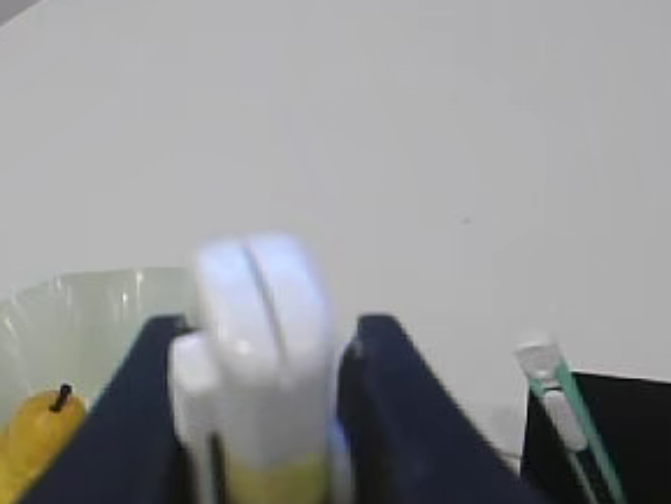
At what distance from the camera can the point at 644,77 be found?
2.706 ft

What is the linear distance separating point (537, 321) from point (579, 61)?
29.8 centimetres

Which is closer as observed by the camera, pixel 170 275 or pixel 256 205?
pixel 170 275

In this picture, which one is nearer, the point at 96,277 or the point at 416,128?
the point at 96,277

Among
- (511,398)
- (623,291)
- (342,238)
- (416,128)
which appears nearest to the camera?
(511,398)

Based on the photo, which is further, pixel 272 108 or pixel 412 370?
pixel 272 108

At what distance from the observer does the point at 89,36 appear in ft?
3.28

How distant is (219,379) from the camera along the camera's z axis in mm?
95

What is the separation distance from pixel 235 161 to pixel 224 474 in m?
0.70

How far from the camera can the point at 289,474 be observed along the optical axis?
0.319 ft

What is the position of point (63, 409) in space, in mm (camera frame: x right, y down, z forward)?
(-113, 65, 479)

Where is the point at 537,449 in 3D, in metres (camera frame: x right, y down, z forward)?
(0.074, 0.071, 0.438)

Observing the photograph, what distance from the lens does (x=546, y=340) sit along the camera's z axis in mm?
432

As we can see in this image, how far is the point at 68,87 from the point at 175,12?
14.8cm

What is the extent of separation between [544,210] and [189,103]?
30.4 centimetres

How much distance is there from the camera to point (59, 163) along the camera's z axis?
823mm

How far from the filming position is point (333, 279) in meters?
0.68

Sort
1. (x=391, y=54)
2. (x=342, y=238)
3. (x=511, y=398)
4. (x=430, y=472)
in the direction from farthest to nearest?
(x=391, y=54) > (x=342, y=238) > (x=511, y=398) > (x=430, y=472)

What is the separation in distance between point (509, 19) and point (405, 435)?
869mm

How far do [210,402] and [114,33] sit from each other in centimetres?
94.4

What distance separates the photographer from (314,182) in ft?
2.50

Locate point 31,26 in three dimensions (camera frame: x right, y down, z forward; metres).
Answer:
(-0.283, -0.208, 1.031)

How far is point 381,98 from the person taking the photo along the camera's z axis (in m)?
0.84
